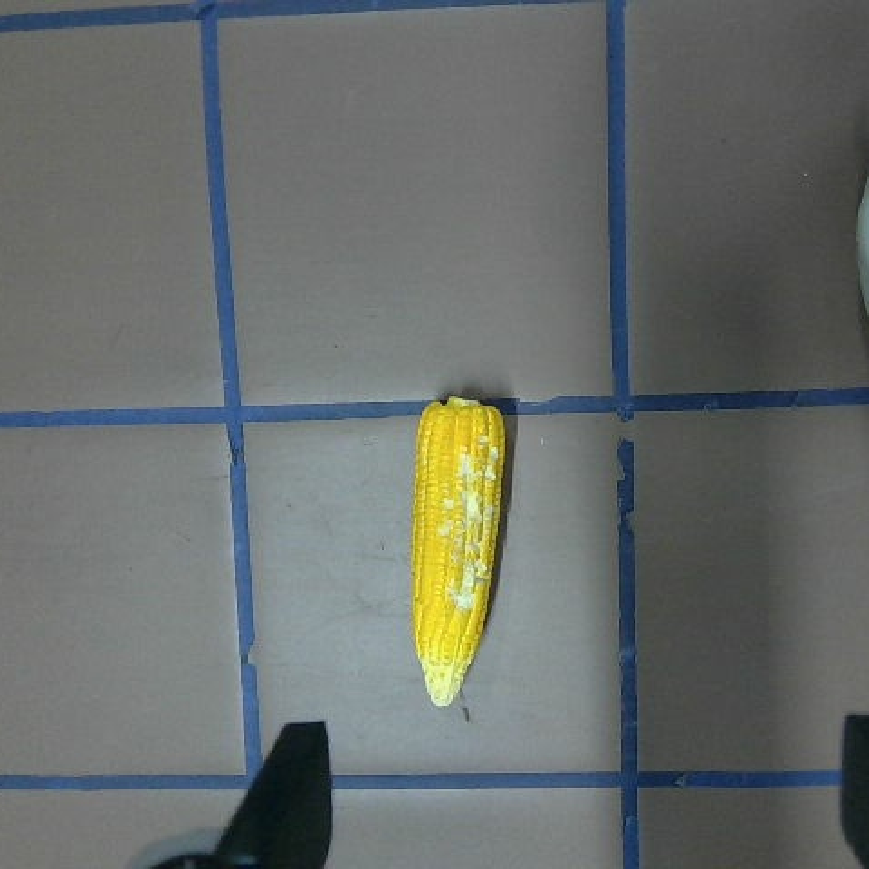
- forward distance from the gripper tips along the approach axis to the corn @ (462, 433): 311 mm.
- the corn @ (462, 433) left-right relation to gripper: Left.
